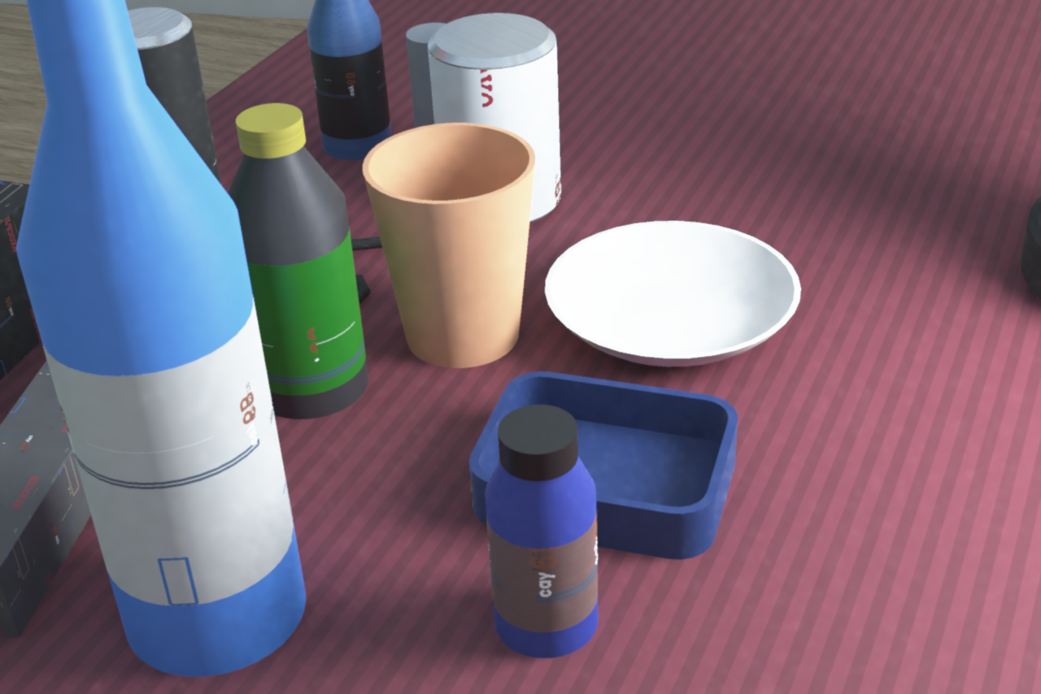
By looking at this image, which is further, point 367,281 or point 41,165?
point 367,281

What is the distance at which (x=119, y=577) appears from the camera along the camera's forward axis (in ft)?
1.820

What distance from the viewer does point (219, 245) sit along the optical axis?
0.484 meters

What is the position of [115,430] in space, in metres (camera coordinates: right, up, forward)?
(-0.142, -0.029, 0.502)

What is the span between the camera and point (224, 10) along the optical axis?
3.677m

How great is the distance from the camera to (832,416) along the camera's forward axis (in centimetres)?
69.4

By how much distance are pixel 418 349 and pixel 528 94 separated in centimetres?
16.8

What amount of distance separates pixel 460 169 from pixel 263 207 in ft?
0.442

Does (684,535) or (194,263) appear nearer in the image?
(194,263)

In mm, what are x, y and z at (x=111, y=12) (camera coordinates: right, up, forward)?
(-128, 104, 444)

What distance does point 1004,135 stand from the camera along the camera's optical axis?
92.7 centimetres

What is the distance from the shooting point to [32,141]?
122.91 inches

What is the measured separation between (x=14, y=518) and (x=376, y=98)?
16.38 inches

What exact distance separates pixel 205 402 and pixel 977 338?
42.4 centimetres

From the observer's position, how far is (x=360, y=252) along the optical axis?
84.0 centimetres

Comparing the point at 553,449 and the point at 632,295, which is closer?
the point at 553,449

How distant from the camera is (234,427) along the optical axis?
0.519 m

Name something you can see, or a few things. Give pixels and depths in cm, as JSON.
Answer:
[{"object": "bottle", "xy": [542, 535], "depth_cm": 53.5}, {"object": "bowl", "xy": [672, 292], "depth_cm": 78.3}]
